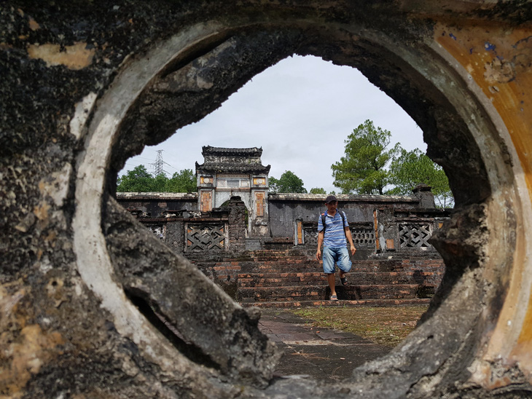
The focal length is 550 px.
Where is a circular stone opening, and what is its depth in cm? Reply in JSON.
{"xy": [393, 71], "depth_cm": 50.8}
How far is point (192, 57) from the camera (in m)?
0.487
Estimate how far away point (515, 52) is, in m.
0.501
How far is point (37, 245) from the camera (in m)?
0.456
